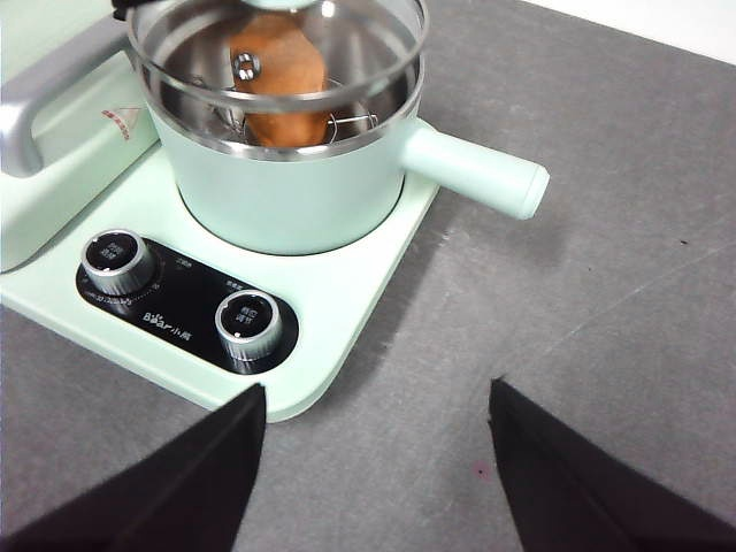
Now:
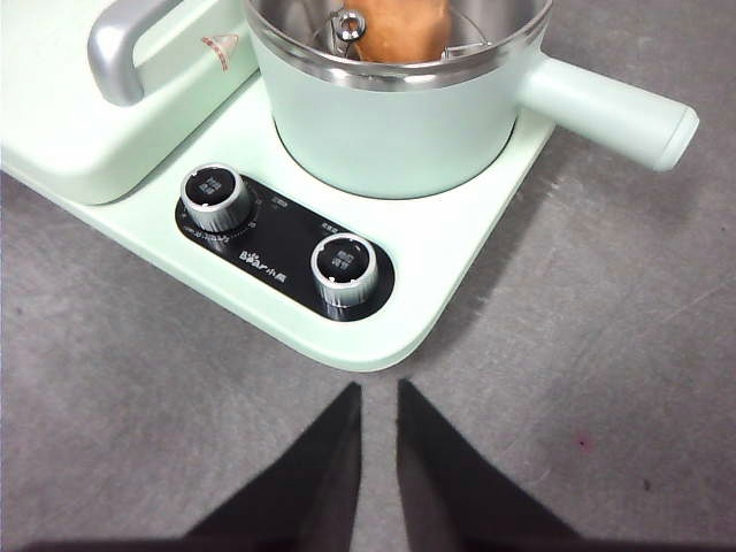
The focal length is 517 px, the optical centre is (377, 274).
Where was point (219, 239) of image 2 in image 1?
[121, 302]
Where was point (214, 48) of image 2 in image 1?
[115, 120]
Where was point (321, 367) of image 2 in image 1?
hidden
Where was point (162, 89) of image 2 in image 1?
[62, 159]
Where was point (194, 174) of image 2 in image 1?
[95, 240]
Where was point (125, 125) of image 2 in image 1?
[23, 195]
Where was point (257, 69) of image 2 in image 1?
[157, 140]
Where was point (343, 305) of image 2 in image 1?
[249, 358]
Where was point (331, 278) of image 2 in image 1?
[236, 334]
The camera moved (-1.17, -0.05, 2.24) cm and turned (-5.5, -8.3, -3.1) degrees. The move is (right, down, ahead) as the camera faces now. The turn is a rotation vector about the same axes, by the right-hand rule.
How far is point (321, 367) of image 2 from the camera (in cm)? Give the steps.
Match in image 1: hidden, so can't triangulate
Depth by eye ≈ 31.2 cm
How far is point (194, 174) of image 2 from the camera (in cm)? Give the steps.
Match in image 1: (95, 240)
Lens distortion: small
With the camera's turn undone = (95, 240) rotated by (5.5, 8.3, 3.1) degrees = (186, 181)
Disparity in x = 186 - 194 = -8 px, too small to triangulate
Depth by eye ≈ 28.4 cm
